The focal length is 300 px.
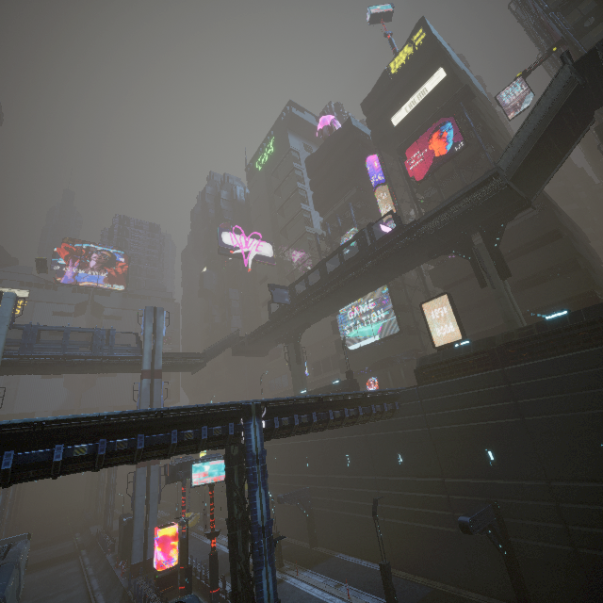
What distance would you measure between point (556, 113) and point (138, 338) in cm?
4311

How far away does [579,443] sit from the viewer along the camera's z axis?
49.7 feet

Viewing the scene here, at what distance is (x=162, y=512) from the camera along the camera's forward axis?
2188 inches

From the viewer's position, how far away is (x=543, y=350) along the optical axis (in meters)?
17.1

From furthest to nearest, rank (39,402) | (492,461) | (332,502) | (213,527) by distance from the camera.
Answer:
1. (39,402)
2. (332,502)
3. (213,527)
4. (492,461)

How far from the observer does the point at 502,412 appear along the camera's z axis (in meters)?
17.8

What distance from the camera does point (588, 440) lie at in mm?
14922

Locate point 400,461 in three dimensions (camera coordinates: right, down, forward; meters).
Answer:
(7.50, 12.05, 22.75)

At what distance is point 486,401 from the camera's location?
18.5 m

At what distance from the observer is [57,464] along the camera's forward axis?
10.9 metres

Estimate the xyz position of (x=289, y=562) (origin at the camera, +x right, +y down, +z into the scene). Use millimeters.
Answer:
(-1019, 22533, 26078)

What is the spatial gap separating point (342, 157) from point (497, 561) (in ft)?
167

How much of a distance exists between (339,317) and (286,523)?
2584cm

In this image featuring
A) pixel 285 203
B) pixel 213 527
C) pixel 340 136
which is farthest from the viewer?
pixel 285 203

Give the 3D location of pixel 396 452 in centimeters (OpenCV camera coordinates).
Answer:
(730, 1166, 2325)

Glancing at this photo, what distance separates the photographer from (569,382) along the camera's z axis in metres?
15.6

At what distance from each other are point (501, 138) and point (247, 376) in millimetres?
66111

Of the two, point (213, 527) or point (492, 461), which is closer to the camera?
point (492, 461)

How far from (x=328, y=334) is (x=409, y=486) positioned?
32505 mm

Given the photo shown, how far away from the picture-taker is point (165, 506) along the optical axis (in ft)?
199

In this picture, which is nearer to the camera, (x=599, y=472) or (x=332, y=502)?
(x=599, y=472)

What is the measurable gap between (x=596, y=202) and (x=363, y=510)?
290 feet

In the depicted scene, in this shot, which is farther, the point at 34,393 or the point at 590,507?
the point at 34,393
